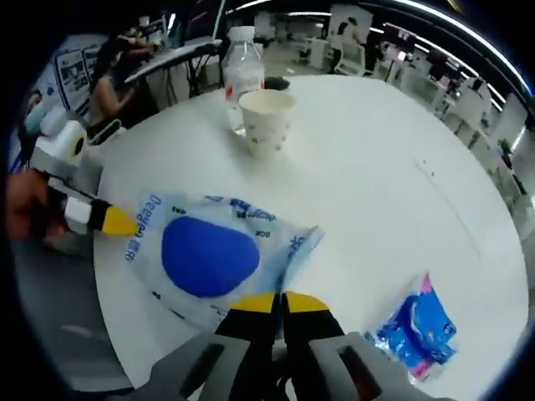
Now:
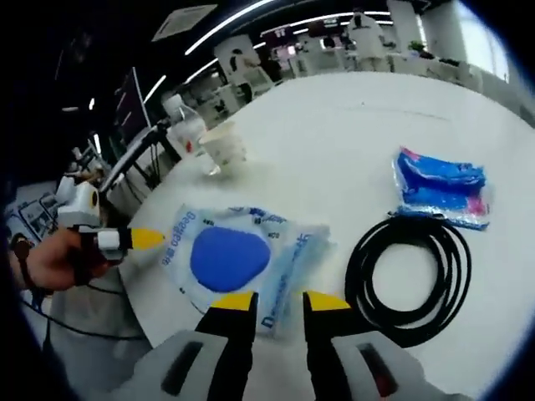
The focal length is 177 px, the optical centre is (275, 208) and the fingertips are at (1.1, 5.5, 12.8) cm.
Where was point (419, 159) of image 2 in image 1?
[427, 292]
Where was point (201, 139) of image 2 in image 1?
[244, 99]
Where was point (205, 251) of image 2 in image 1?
[178, 246]
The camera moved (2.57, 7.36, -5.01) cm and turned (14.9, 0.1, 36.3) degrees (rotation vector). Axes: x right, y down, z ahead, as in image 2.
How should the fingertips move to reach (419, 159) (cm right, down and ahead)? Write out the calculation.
Match in image 1: (427, 292)
Lens distortion: too large to triangulate
Depth ≈ 17.6 cm
Right of the camera ≈ 19.7 cm
Down from the camera ≈ -6.7 cm
From the fingertips = (right, down, depth) - fingertips = (19.7, -6.7, 17.6) - (1.1, 5.5, 12.8) = (18.6, -12.2, 4.8) cm
Between the fingers? no
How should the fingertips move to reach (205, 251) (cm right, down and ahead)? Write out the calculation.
Match in image 1: (178, 246)
Lens distortion: too large to triangulate
Depth ≈ 19.6 cm
Right of the camera ≈ -8.4 cm
Down from the camera ≈ 5.1 cm
From the fingertips = (right, down, depth) - fingertips = (-8.4, 5.1, 19.6) - (1.1, 5.5, 12.8) = (-9.5, -0.4, 6.8) cm
Between the fingers? no
